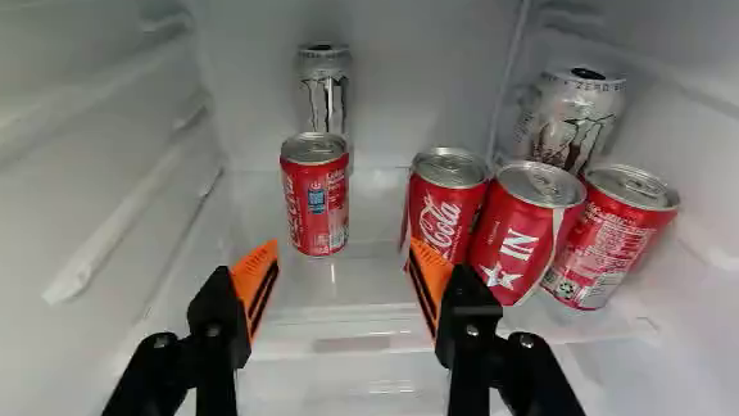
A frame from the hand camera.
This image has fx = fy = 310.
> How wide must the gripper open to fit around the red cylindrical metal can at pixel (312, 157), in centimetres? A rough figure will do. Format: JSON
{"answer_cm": 5}
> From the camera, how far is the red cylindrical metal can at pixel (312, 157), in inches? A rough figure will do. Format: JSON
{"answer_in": 9}
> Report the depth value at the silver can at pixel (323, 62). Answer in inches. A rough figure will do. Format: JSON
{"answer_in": 12}
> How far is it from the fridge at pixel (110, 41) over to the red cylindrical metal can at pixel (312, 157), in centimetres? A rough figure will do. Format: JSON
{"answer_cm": 16}
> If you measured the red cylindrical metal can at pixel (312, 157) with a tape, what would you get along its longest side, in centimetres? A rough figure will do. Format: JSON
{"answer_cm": 11}
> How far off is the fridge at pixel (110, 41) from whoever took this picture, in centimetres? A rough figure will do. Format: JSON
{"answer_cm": 21}
